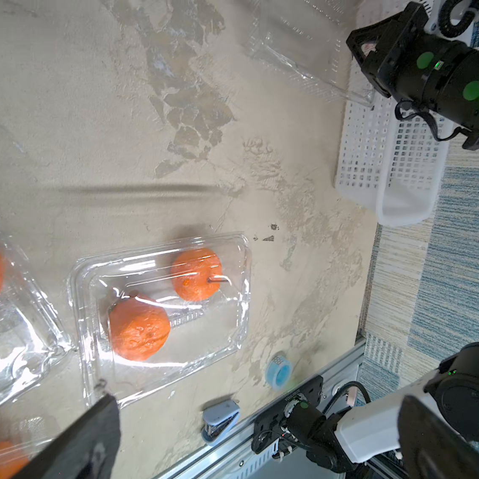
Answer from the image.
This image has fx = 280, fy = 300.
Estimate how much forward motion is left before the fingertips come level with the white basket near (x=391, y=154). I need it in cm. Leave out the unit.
35.0
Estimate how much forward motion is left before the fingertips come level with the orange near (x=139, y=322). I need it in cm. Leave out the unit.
14.6
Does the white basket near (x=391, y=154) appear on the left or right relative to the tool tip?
right
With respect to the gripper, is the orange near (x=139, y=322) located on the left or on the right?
left
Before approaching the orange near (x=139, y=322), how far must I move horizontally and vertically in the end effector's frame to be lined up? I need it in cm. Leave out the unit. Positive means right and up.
(-11.3, -9.1)
